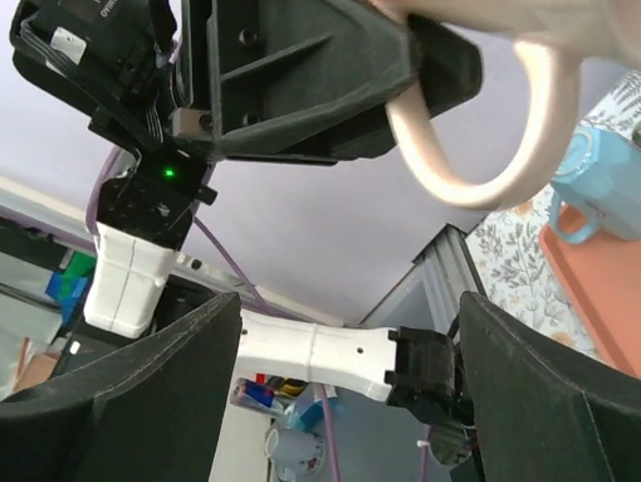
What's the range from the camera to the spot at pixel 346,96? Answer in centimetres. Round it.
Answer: 13
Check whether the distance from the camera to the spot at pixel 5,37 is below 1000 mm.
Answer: Yep.
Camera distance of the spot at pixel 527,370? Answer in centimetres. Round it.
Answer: 9
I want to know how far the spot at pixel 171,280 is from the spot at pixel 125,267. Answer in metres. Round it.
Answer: 0.13
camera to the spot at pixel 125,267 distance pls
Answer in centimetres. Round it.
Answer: 39
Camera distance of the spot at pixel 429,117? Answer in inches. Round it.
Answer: 5
